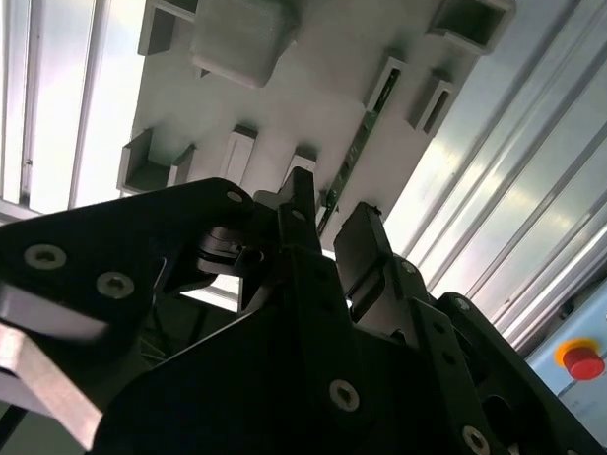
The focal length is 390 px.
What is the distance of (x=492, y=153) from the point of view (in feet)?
0.966

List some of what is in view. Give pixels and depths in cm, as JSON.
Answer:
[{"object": "ram", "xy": [365, 141], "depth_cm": 27.8}]

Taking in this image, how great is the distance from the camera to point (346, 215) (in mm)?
317

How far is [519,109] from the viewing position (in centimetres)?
27.7

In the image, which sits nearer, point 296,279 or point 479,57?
point 296,279

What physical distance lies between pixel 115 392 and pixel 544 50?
0.309 meters

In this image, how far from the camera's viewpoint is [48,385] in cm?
6.5

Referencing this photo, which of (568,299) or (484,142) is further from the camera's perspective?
(568,299)

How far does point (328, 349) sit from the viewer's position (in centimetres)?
7.3

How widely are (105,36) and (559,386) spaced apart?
1.595 ft

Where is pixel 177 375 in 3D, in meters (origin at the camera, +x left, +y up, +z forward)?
(0.021, -0.024, 0.064)

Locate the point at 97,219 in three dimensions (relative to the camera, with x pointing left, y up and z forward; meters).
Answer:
(0.043, 0.002, 0.082)

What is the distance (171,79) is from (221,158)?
6.4 cm

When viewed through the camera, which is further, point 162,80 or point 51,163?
point 51,163

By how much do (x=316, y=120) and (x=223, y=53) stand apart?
15.3cm

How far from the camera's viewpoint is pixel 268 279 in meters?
0.105

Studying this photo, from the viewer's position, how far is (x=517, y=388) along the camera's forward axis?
3.74 inches

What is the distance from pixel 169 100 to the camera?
10.84 inches
